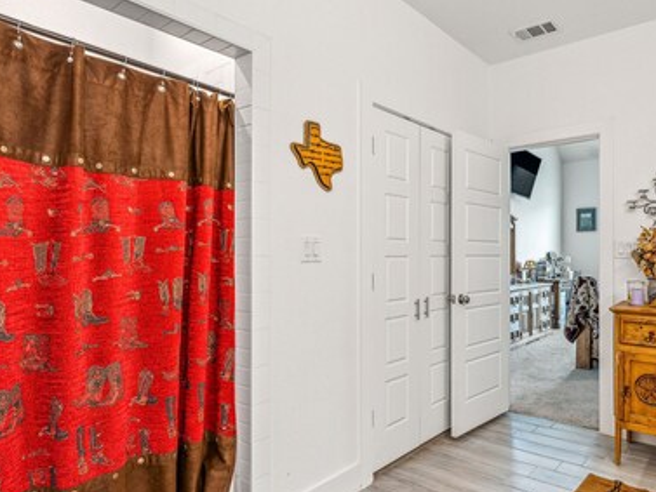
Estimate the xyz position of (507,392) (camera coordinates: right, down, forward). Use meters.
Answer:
(1.41, 1.15, 3.40)

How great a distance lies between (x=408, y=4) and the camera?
9.27 feet

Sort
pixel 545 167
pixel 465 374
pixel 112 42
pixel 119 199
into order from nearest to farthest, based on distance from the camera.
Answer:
pixel 119 199 → pixel 112 42 → pixel 465 374 → pixel 545 167

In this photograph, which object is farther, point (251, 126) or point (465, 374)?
point (465, 374)

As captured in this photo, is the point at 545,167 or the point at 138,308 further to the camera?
the point at 545,167

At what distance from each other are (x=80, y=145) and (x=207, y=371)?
964mm

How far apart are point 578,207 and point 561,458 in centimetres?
619

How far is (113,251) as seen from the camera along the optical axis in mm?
1780

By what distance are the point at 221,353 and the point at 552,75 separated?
289 centimetres

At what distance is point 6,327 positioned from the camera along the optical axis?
1557 mm

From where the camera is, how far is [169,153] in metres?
1.94

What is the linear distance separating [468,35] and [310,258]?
2.05 metres

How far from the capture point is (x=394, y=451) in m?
2.67

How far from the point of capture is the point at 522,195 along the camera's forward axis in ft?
21.2

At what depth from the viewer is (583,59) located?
2997 millimetres

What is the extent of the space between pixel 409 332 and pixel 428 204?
2.73ft

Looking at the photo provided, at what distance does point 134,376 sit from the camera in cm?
186

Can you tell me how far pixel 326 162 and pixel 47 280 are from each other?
1.19 metres

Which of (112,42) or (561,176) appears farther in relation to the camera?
(561,176)

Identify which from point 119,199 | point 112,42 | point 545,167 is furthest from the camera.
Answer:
point 545,167

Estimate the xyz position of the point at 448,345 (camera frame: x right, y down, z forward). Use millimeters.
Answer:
(843, 686, 3074)

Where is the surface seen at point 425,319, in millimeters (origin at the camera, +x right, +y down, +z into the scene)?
(641, 470, 2887)

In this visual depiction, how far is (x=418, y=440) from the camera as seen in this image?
2847 millimetres
